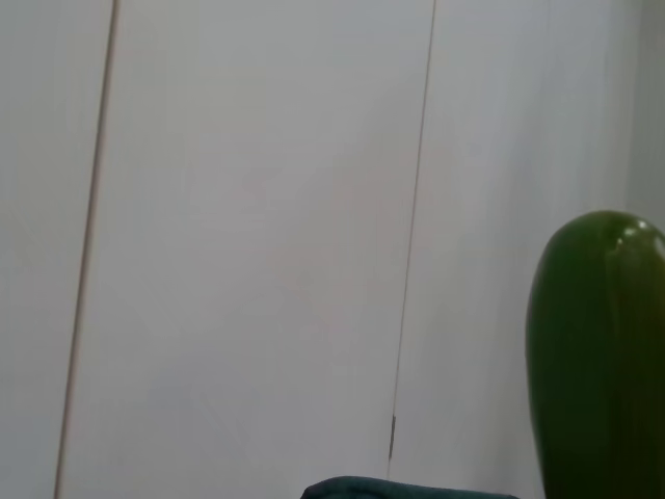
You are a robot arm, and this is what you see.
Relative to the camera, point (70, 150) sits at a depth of 32.8cm.
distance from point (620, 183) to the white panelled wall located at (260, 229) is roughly 121.8cm
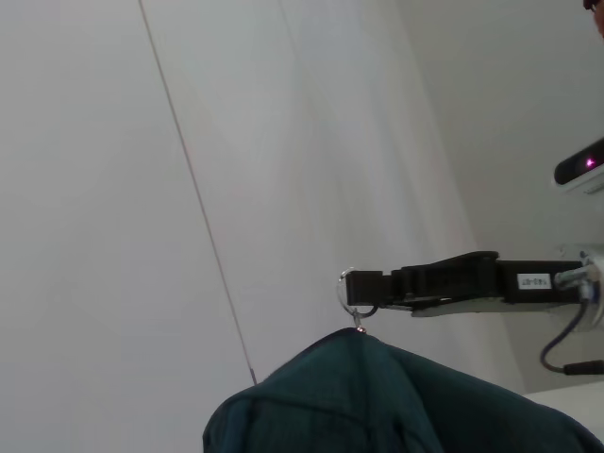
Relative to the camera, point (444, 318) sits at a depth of 117.1cm.
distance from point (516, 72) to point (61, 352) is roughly 135.8cm
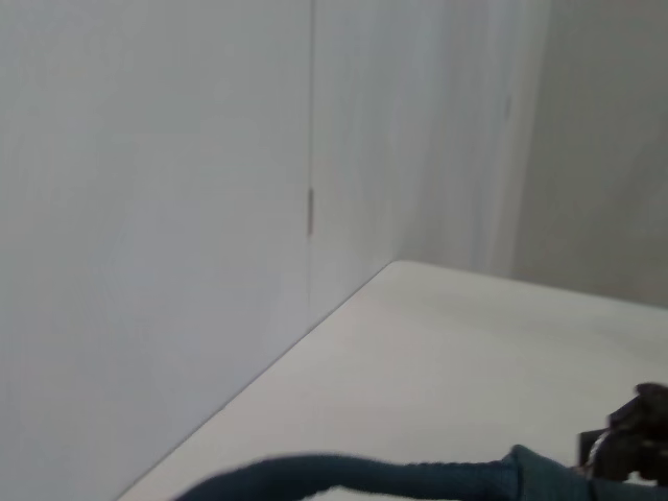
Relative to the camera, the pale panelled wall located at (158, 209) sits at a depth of 37.2cm.
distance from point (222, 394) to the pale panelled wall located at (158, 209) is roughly 17.0cm
